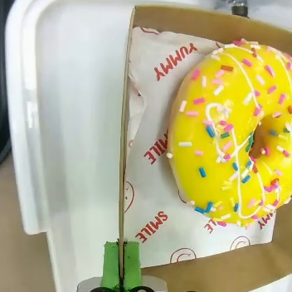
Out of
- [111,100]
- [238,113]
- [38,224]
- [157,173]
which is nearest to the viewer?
[238,113]

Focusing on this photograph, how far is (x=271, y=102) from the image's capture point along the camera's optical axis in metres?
0.123

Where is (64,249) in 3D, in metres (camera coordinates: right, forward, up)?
(-0.065, 0.221, -0.081)

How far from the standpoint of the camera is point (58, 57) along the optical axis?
0.197 metres

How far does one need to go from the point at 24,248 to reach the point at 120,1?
202 mm

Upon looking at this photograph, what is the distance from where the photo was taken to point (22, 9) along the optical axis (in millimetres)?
166

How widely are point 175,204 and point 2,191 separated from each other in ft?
0.438

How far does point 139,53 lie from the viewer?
135 millimetres

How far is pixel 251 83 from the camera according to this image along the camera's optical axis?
4.74 inches

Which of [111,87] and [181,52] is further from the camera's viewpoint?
[111,87]

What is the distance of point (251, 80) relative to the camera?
12.1 cm

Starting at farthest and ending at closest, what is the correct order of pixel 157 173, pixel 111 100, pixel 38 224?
pixel 111 100, pixel 38 224, pixel 157 173

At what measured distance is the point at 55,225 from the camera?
0.700 ft

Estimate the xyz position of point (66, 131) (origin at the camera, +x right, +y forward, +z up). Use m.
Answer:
(-0.056, 0.209, 0.011)

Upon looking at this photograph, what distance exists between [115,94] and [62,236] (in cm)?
11.5

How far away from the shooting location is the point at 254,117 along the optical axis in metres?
0.121

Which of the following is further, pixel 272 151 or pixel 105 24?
pixel 105 24

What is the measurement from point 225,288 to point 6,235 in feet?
0.552

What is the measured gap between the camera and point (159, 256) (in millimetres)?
163

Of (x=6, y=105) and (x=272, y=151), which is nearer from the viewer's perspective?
(x=272, y=151)

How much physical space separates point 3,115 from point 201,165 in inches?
5.84

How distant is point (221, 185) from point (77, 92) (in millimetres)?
128

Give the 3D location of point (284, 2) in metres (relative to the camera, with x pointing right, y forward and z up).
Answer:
(0.137, 0.252, 0.145)
